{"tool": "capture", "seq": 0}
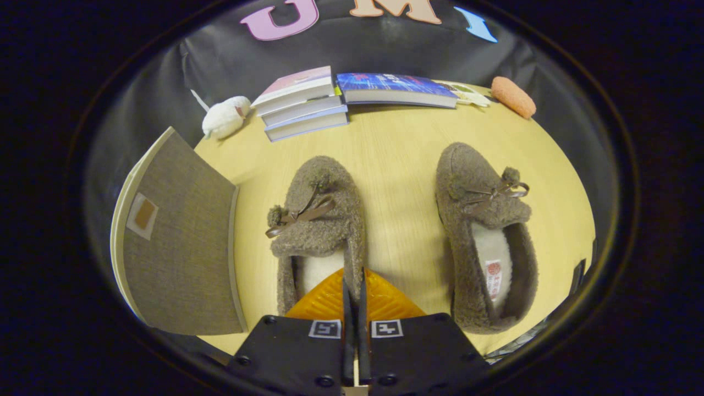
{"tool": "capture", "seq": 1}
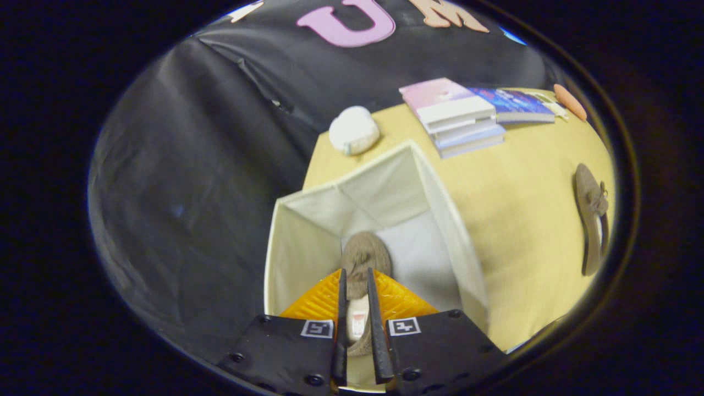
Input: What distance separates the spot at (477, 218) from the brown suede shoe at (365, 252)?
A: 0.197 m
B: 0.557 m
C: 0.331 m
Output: A: 0.197 m
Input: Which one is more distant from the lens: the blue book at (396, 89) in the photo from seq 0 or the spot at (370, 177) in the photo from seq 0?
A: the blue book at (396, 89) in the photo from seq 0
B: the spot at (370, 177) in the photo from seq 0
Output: A: the blue book at (396, 89) in the photo from seq 0
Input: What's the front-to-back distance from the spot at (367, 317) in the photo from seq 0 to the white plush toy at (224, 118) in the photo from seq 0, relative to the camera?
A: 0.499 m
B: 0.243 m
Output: B: 0.243 m
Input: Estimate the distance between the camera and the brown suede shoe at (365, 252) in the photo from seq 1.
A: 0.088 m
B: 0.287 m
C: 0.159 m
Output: B: 0.287 m
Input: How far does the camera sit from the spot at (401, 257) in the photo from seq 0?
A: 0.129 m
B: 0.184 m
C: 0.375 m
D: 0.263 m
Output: B: 0.184 m
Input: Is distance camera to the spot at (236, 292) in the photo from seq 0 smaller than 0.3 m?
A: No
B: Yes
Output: B: Yes
